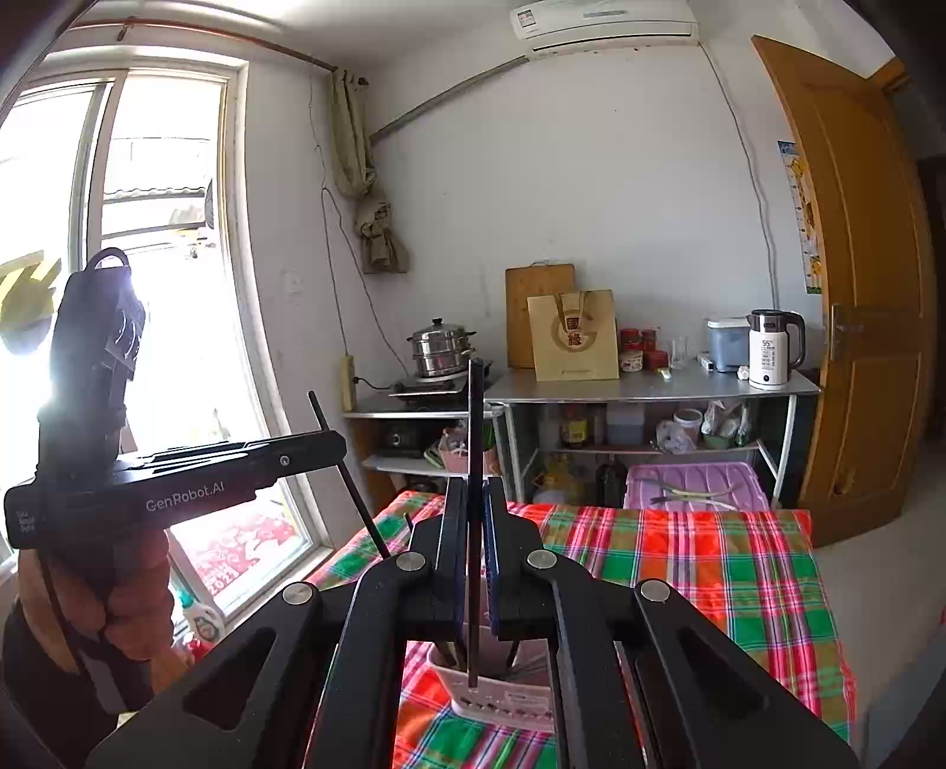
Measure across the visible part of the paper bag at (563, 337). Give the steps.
Real span ~ 30.4 cm
Opposite edges: (532, 341), (616, 333)
Span in the image = sqrt((616 - 532)**2 + (341 - 333)**2) = 84 px
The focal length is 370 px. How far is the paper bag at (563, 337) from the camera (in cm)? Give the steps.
Distance from the camera = focal length * real span / span in the image = 370 * 30.4 / 84 = 133.9 cm
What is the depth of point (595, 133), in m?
1.175
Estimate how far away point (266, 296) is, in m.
1.182
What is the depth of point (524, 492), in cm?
137.8
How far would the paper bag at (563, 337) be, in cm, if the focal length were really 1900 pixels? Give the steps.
Distance from the camera = focal length * real span / span in the image = 1900 * 30.4 / 84 = 687.6 cm
